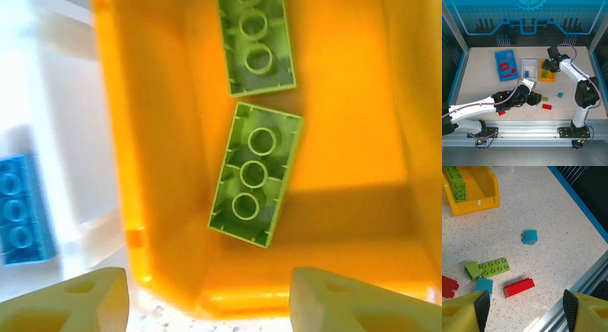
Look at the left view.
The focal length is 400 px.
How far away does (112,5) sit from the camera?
0.140 m

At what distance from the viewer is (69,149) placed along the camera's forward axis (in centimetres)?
15.8

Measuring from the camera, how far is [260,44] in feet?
0.589

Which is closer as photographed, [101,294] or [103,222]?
[101,294]

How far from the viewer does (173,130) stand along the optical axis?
175 millimetres

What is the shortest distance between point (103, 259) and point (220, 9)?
0.408ft

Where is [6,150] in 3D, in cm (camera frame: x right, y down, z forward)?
(-14.1, -1.0, 25.1)

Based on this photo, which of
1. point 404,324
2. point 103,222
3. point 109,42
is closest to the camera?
point 404,324

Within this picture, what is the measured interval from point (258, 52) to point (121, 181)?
3.45 inches

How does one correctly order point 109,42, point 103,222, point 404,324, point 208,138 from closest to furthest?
1. point 404,324
2. point 109,42
3. point 103,222
4. point 208,138

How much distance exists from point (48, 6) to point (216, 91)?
0.295ft

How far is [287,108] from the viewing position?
0.201 meters

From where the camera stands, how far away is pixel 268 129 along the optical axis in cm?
18.3

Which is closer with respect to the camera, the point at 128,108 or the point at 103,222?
the point at 128,108

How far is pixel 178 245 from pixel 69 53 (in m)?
0.094

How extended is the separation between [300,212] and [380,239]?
0.129 ft

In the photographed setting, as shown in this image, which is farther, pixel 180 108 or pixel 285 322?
pixel 285 322

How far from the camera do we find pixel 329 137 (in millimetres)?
198

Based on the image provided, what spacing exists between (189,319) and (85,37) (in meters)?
0.165

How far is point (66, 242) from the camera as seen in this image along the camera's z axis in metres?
0.157

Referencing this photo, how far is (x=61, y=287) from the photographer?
7.8 centimetres

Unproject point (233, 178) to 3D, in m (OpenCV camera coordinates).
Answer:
(0.006, 0.006, 0.195)

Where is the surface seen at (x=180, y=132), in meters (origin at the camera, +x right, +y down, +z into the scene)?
(-0.019, -0.016, 0.182)
